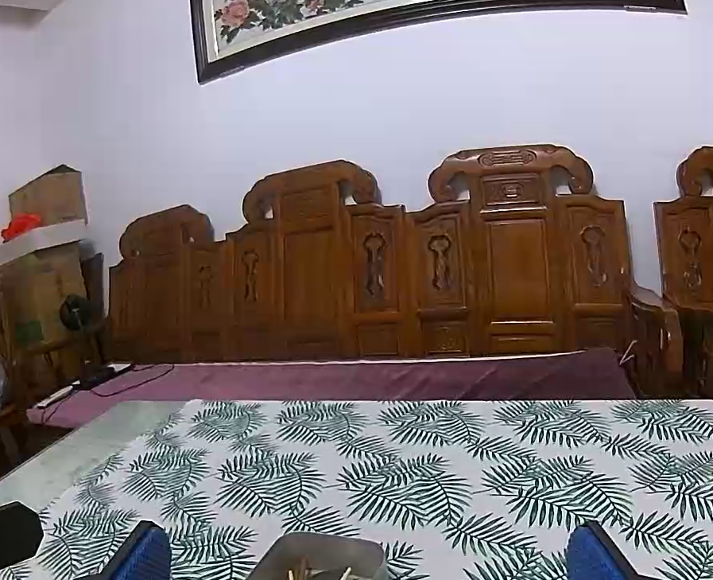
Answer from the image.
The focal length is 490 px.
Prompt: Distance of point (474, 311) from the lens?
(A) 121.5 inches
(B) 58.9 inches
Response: B

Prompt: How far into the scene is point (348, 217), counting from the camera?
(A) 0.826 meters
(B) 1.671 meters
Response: B

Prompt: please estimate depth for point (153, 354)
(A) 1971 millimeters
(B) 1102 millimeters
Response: A

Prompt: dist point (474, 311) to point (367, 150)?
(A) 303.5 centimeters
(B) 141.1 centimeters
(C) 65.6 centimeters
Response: C

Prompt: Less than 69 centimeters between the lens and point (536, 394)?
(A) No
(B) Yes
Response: A

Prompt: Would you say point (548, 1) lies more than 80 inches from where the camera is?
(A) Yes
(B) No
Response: B

